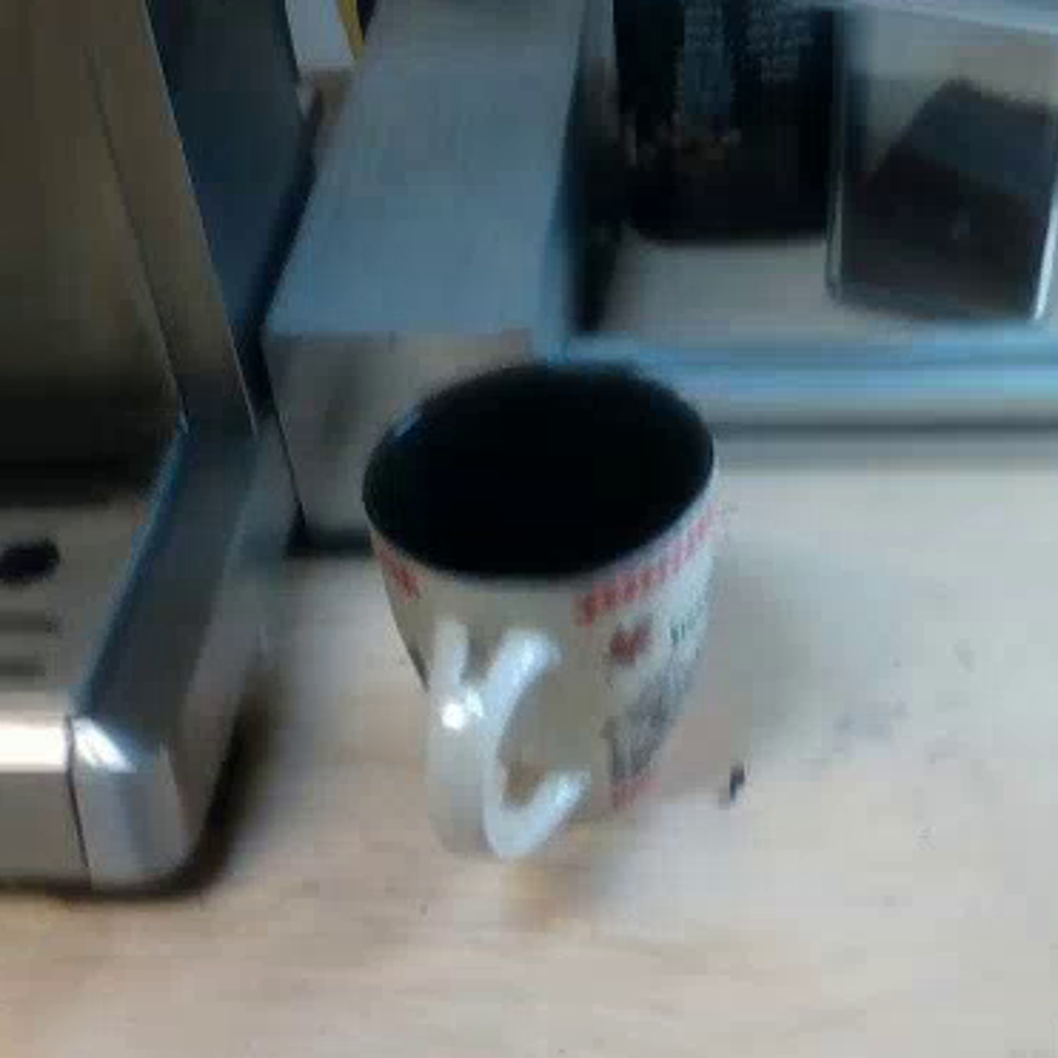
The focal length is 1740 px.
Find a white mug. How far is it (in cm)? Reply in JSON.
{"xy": [548, 600], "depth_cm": 37.5}
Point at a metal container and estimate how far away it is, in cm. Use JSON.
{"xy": [942, 172], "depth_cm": 57.4}
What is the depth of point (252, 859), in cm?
46.0
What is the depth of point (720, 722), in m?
0.477
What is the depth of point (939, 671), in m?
0.482
